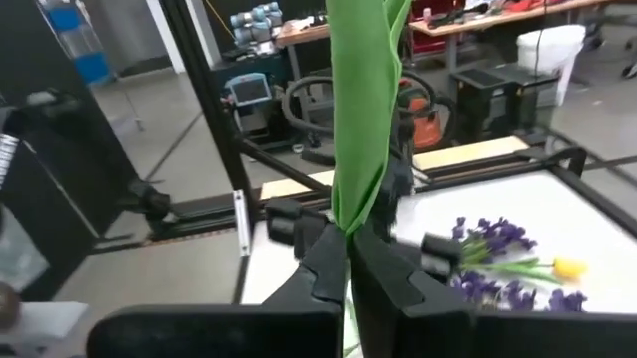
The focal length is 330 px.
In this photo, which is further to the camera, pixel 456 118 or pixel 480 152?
pixel 456 118

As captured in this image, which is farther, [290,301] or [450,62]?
[450,62]

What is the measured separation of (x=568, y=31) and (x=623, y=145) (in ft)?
3.259

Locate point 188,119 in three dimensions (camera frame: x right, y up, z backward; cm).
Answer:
(-178.2, 81.6, -441.6)

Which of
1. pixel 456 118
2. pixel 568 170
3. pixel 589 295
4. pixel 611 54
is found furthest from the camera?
pixel 611 54

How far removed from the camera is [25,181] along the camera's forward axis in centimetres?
194.7

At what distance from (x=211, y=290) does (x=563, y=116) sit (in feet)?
9.803

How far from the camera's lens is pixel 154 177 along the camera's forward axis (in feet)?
10.525

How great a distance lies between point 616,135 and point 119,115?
553.5 cm

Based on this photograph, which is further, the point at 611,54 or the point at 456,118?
the point at 611,54

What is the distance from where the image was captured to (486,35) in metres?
3.225

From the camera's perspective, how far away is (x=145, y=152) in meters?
3.723

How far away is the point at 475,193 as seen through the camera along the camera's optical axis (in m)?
0.745

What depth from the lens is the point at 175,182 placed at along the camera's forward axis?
3.026 metres

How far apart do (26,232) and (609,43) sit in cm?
585.2

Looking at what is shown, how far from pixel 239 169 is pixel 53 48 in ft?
8.630

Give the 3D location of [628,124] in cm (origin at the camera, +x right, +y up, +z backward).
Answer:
(229.9, 40.4, -235.9)

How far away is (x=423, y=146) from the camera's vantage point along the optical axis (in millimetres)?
2293

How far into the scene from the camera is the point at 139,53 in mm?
4881

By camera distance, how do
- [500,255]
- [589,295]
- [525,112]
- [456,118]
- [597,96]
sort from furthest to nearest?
1. [597,96]
2. [456,118]
3. [525,112]
4. [500,255]
5. [589,295]

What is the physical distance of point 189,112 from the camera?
15.269 ft

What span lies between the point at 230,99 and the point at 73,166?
1254mm

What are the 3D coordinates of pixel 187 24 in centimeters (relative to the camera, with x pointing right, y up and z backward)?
(-23.6, 27.9, -57.9)
